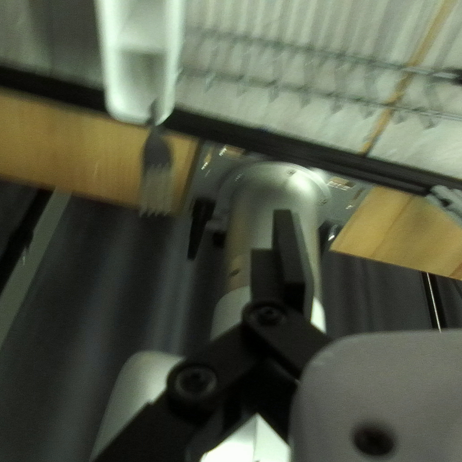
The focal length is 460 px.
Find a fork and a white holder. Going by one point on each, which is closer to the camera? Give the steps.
Fork: at (156, 170), depth ≈ 50.8 cm
White holder: at (139, 61), depth ≈ 32.5 cm
Compare the depths: 32.5 < 50.8
Closer: white holder
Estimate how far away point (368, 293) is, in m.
0.951
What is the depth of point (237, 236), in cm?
45.5
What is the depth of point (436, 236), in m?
0.553
